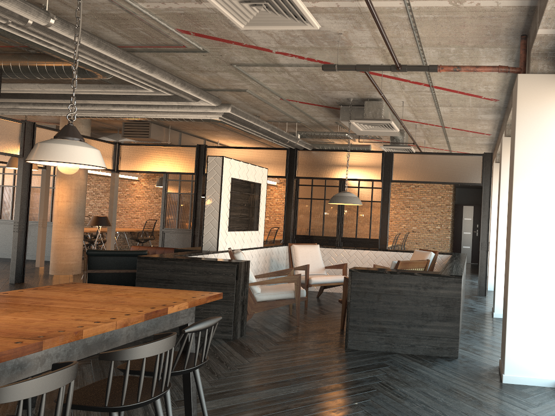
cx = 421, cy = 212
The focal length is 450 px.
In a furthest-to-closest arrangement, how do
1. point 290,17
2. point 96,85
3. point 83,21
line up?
point 96,85 > point 83,21 > point 290,17

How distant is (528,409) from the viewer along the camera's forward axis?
3.31 m

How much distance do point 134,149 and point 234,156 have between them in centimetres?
225

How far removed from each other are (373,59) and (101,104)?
4083 millimetres

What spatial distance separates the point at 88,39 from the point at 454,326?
13.6 feet

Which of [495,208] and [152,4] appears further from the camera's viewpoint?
[495,208]

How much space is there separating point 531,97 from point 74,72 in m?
3.22

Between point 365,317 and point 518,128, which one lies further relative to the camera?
point 365,317

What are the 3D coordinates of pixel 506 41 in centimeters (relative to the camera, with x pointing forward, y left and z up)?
(431, -82, 163)

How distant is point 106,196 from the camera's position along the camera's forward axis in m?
14.8

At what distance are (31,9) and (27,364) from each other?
2.86m

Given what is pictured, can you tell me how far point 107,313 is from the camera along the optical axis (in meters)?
2.31

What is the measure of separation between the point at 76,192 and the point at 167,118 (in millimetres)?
3539

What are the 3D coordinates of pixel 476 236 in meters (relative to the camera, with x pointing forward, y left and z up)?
(15.92, -1.99, -0.84)

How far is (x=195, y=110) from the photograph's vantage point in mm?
6092

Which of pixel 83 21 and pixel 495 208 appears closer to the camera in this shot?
pixel 83 21

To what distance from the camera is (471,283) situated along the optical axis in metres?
10.4

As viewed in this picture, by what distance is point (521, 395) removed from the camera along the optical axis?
358cm

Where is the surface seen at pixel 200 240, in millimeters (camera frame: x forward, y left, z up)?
(9350, 4565, -586)

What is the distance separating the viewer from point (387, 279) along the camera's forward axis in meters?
4.61

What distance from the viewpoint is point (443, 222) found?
1354 cm

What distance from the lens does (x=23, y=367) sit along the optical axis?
1773mm

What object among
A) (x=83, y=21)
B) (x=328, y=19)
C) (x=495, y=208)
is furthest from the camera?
(x=495, y=208)
